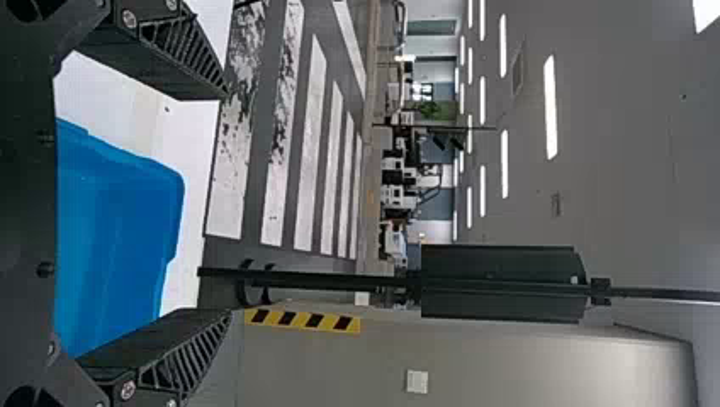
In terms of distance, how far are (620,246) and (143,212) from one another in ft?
10.664

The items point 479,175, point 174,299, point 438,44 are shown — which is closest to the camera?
point 174,299

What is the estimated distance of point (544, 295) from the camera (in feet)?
5.210

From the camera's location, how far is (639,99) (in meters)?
2.723

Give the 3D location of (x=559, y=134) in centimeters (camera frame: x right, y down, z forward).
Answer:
(212.9, -73.8, 401.5)

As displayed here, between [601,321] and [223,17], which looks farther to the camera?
[601,321]

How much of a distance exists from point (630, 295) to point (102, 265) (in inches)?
67.05

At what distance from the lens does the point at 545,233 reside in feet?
13.653

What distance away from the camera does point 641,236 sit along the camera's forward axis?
2.598 m

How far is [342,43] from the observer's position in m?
5.158

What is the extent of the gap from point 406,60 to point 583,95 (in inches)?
184.75

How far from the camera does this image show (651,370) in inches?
82.76

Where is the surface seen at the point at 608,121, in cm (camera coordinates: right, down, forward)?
(207.1, -68.8, 310.8)

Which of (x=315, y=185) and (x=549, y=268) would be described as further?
(x=315, y=185)

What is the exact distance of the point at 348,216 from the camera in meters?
5.936

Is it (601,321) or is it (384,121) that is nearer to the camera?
(601,321)

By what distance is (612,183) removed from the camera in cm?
298.4

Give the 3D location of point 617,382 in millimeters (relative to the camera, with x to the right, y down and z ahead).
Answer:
(1459, 1047, 2114)

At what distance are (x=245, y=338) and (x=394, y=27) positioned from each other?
6.926 metres

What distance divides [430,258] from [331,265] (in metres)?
3.304

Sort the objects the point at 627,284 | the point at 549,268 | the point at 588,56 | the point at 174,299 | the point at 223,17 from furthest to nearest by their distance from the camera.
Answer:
the point at 588,56, the point at 627,284, the point at 549,268, the point at 223,17, the point at 174,299

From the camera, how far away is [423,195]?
296.80 inches

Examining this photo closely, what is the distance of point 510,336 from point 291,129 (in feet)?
7.777
